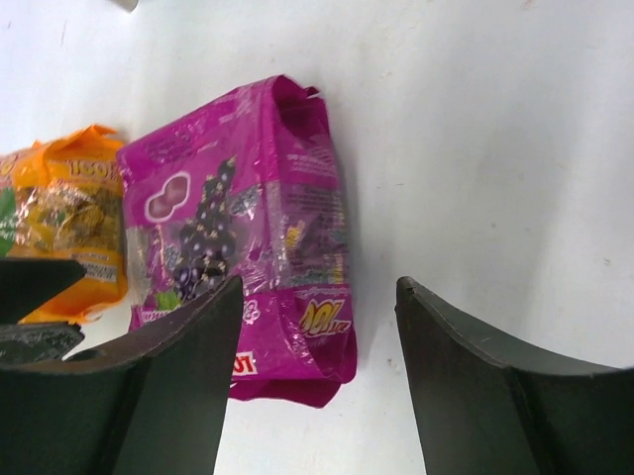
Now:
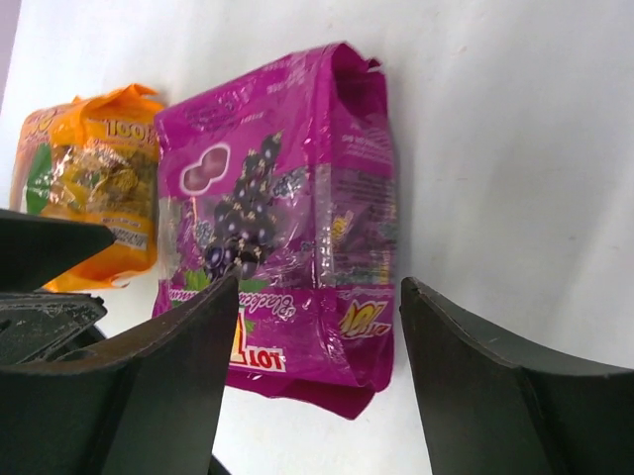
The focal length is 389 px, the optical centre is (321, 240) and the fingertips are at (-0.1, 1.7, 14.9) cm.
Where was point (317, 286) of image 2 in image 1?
[277, 289]
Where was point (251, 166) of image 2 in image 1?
[210, 190]
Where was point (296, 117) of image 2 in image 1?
[246, 142]
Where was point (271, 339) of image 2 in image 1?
[241, 343]
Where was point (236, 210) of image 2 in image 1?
[199, 231]
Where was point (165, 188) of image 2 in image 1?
[132, 218]
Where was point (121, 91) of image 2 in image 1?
[81, 132]
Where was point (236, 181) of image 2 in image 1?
[197, 205]
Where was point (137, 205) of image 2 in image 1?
[104, 239]
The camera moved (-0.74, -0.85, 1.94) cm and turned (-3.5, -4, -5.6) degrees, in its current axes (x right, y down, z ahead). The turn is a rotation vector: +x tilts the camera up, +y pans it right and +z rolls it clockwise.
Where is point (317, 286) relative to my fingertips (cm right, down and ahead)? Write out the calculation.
Match in image 1: (277, 289)
Lens distortion: small
With the camera's turn undone = (277, 289) rotated by (3.5, 4, 5.6) degrees = (301, 262)
Parallax in y = 262 - 286 = -24 px
Pixels from centre = 262 - 240 = 22 px
Depth = (focal length * move down - pixels from centre * move ahead) / parallax = (389 * (-0.85) - 22 * 1.94) / (-24) = (-330.65 - 42.68) / (-24) = -373.33 / (-24) = 15.6 cm
Right of the camera = (x - centre x) * depth / focal length = (317 - 321) * 15.6 / 389 = -0.2 cm
Down from the camera = (y - centre y) * depth / focal length = (286 - 240) * 15.6 / 389 = 1.8 cm
From the fingertips = (right, down, depth) - fingertips = (-0.2, 1.8, 15.6) - (-0.1, 1.7, 14.9) = (-0.1, 0.1, 0.7) cm
Would closing now pinch that exact spot? yes
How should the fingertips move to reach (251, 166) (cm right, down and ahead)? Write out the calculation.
Match in image 1: (210, 190)
Lens distortion: small
With the camera's turn undone = (210, 190) rotated by (3.5, 4, 5.6) degrees = (244, 157)
Parallax in y = 157 - 166 = -9 px, too small to triangulate
Estimated depth ≈ 18.6 cm
Right of the camera = (x - centre x) * depth / focal length = (251 - 321) * 18.6 / 389 = -3.3 cm
Down from the camera = (y - centre y) * depth / focal length = (166 - 240) * 18.6 / 389 = -3.5 cm
From the fingertips = (right, down, depth) - fingertips = (-3.3, -3.5, 18.6) - (-0.1, 1.7, 14.9) = (-3.2, -5.2, 3.7) cm
Would closing now pinch that exact spot? no
